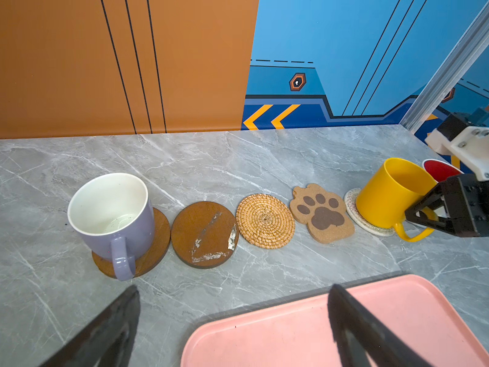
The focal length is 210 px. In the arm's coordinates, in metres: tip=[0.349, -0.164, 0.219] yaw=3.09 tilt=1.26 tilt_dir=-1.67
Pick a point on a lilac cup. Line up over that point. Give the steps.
Lilac cup: pixel (114, 216)
Going straight down, the gripper lands at: (208, 362)
Gap right in the image ≈ -0.155 m
Gap up in the image ≈ 0.155 m
Image right, in the arm's axes = (cos(yaw), sin(yaw)) = (cos(3.09), sin(3.09)) = (-0.999, 0.052)
Image up, in the arm's axes = (-sin(yaw), cos(yaw)) = (-0.052, -0.999)
Move = gap right * image right + gap up * image up = -0.155 * (-0.999, 0.052) + 0.155 * (-0.052, -0.999) = (0.147, -0.163) m
New position = tip + move = (0.349, -0.164) + (0.147, -0.163) = (0.496, -0.327) m
Distance to move = sqrt(0.147^2 + (-0.163)^2) = 0.219 m
Lined up before the move (within 0.02 m)? 0.219 >= 0.02, so no
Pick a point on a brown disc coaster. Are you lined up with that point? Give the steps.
Brown disc coaster: pixel (155, 251)
Going straight down, the gripper lands at: (208, 362)
Gap right in the image ≈ -0.088 m
Gap up in the image ≈ 0.117 m
Image right, in the arm's axes = (cos(yaw), sin(yaw)) = (cos(3.09), sin(3.09)) = (-0.999, 0.052)
Image up, in the arm's axes = (-sin(yaw), cos(yaw)) = (-0.052, -0.999)
Move = gap right * image right + gap up * image up = -0.088 * (-0.999, 0.052) + 0.117 * (-0.052, -0.999) = (0.082, -0.121) m
New position = tip + move = (0.349, -0.164) + (0.082, -0.121) = (0.431, -0.285) m
Distance to move = sqrt(0.082^2 + (-0.121)^2) = 0.146 m
Lined up (within 0.02 m)? 0.146 >= 0.02, so no
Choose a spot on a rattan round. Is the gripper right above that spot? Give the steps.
Rattan round: pixel (265, 221)
Going straight down, the gripper lands at: (208, 362)
Gap right in the image ≈ 0.085 m
Gap up in the image ≈ 0.180 m
Image right, in the arm's axes = (cos(yaw), sin(yaw)) = (cos(3.09), sin(3.09)) = (-0.999, 0.052)
Image up, in the arm's axes = (-sin(yaw), cos(yaw)) = (-0.052, -0.999)
Move = gap right * image right + gap up * image up = 0.085 * (-0.999, 0.052) + 0.180 * (-0.052, -0.999) = (-0.094, -0.175) m
New position = tip + move = (0.349, -0.164) + (-0.094, -0.175) = (0.255, -0.339) m
Distance to move = sqrt((-0.094)^2 + (-0.175)^2) = 0.199 m
Lined up (within 0.02 m)? 0.199 >= 0.02, so no
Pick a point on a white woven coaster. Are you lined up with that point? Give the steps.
White woven coaster: pixel (356, 215)
Going straight down, the gripper lands at: (208, 362)
Gap right in the image ≈ 0.264 m
Gap up in the image ≈ 0.201 m
Image right, in the arm's axes = (cos(yaw), sin(yaw)) = (cos(3.09), sin(3.09)) = (-0.999, 0.052)
Image up, in the arm's axes = (-sin(yaw), cos(yaw)) = (-0.052, -0.999)
Move = gap right * image right + gap up * image up = 0.264 * (-0.999, 0.052) + 0.201 * (-0.052, -0.999) = (-0.274, -0.187) m
New position = tip + move = (0.349, -0.164) + (-0.274, -0.187) = (0.075, -0.351) m
Distance to move = sqrt((-0.274)^2 + (-0.187)^2) = 0.332 m
Lined up (within 0.02 m)? 0.332 >= 0.02, so no
